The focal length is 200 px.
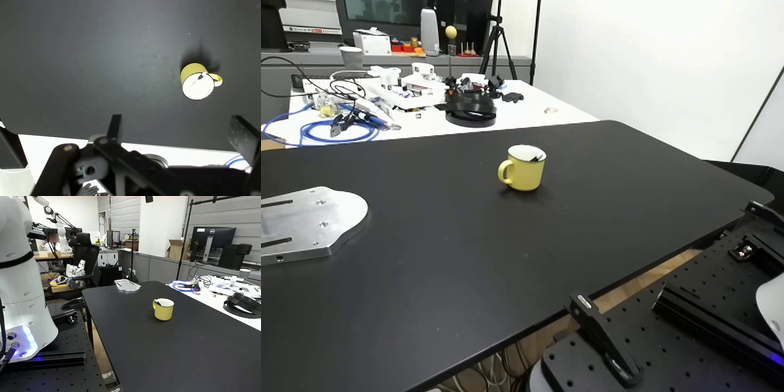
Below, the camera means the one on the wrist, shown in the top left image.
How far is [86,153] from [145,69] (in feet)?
1.886

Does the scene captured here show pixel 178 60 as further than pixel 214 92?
No

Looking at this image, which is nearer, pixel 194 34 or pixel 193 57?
pixel 194 34

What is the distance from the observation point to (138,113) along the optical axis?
0.776 meters

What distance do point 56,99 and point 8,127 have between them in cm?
28.4

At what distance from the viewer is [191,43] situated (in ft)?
1.990

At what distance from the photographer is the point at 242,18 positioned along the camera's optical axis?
0.555m

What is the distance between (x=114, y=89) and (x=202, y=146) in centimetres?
45.7

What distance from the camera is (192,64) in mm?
631

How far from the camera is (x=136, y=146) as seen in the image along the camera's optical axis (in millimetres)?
886

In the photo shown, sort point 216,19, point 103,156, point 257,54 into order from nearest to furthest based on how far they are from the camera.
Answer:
1. point 103,156
2. point 216,19
3. point 257,54

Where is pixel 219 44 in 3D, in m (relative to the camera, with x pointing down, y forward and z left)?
(-0.163, 0.603, -0.273)

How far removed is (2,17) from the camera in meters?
0.616

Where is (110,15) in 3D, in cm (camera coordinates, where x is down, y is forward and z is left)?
(-24.0, 58.3, 5.7)

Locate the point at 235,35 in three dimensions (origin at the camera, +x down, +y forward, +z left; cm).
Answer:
(-18.7, 58.2, -31.2)

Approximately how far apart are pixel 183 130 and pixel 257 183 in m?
0.759

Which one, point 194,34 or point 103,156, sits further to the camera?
point 194,34

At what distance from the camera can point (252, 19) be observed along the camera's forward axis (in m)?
0.555

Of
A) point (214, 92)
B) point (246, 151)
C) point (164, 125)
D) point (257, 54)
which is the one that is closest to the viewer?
point (246, 151)

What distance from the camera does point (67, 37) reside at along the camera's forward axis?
2.071ft

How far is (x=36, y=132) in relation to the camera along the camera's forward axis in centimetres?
87.6

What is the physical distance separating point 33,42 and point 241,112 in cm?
76.9

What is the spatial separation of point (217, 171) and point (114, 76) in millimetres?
618
